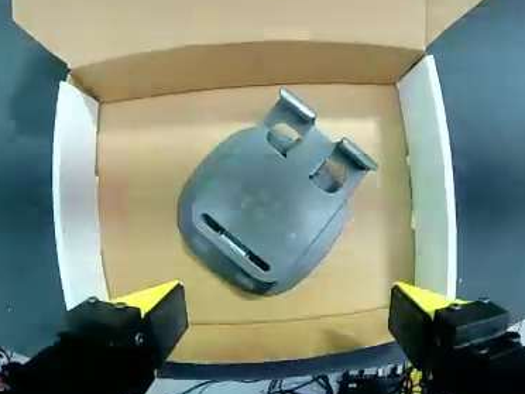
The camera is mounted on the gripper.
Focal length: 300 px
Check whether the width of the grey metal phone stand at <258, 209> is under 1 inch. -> no
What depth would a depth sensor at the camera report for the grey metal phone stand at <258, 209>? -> 5.4 inches
